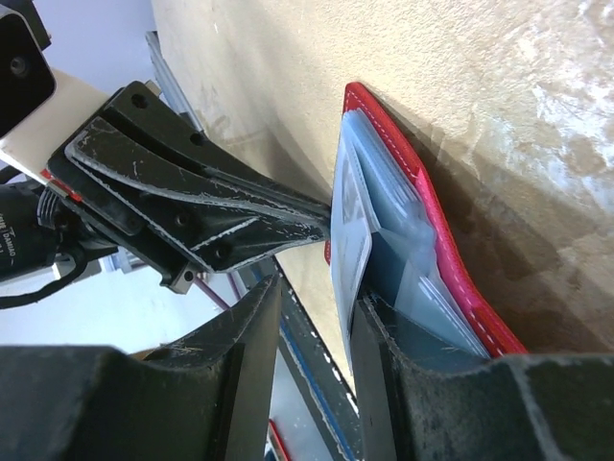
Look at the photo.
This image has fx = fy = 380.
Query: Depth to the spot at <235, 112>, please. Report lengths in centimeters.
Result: 29.5 cm.
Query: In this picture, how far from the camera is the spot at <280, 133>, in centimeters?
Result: 22.4 cm.
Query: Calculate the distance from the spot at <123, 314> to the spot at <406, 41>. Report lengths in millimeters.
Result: 2882 mm.
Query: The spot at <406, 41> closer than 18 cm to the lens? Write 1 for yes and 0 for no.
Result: 1
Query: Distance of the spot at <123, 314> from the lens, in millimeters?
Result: 2589 mm.
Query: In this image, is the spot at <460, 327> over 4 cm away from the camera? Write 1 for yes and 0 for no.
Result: 1
